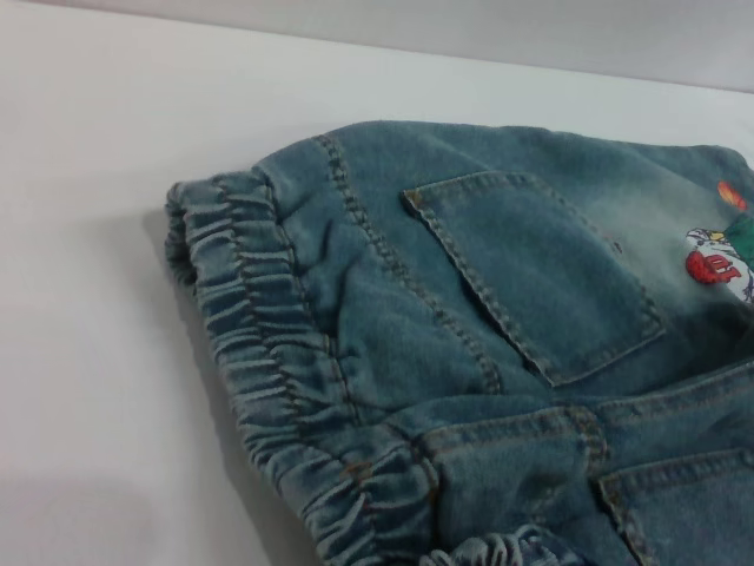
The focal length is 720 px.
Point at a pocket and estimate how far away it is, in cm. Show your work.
Location: (550, 282)
Edge pixels: (474, 174), (610, 362)
Span in pixels = sqrt((610 - 474)**2 + (362 - 174)**2) = 232 px
Actual span ~ 14.5 cm
Distance = focal length * actual span / span in pixels = 720 * 14.5 / 232 = 45.0 cm
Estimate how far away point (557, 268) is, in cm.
44.6
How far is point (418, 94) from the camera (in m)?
0.51
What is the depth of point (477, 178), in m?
0.47
